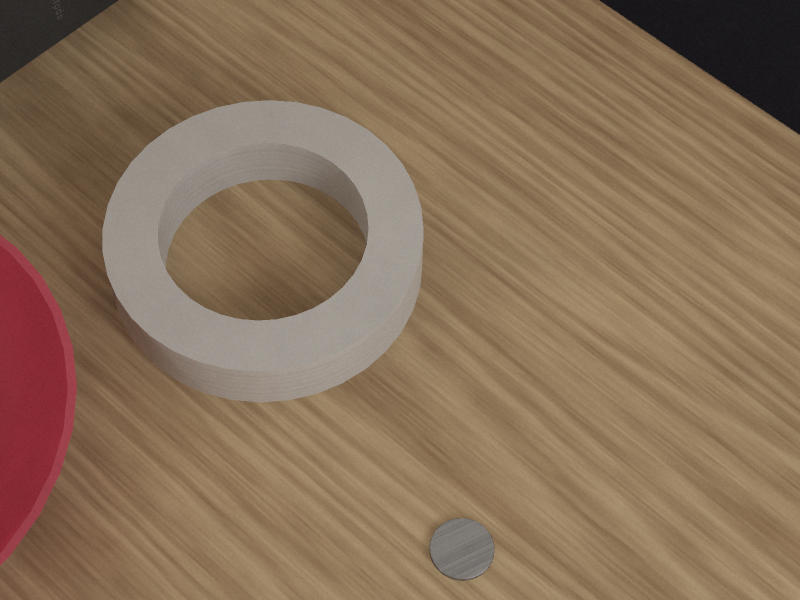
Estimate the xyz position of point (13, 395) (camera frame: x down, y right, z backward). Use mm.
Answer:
(33, -134, -548)

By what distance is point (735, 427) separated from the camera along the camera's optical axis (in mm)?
560

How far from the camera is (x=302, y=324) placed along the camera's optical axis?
0.553 meters

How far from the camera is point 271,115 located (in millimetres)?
598

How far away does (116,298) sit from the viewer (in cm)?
56.3

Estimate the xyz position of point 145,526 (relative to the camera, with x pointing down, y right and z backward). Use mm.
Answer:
(77, -87, -540)

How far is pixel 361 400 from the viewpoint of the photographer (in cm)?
56.5

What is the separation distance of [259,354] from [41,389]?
0.245ft

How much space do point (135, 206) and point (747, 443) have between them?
235mm

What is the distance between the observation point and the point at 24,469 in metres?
0.529

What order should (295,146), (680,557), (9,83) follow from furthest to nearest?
1. (9,83)
2. (295,146)
3. (680,557)

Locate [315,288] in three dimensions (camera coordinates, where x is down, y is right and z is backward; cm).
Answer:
(-0.4, -3.1, -58.8)

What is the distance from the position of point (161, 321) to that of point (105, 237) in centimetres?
4.1

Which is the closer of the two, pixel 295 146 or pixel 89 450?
pixel 89 450

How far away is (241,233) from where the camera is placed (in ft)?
1.968

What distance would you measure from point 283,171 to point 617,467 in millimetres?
170

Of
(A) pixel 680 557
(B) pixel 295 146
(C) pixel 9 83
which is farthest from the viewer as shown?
(C) pixel 9 83

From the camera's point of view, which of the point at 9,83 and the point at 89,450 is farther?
the point at 9,83

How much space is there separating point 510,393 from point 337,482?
0.070 meters

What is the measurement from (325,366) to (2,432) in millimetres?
113

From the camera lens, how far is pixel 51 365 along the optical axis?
53.5 cm

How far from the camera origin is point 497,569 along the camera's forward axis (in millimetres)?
533
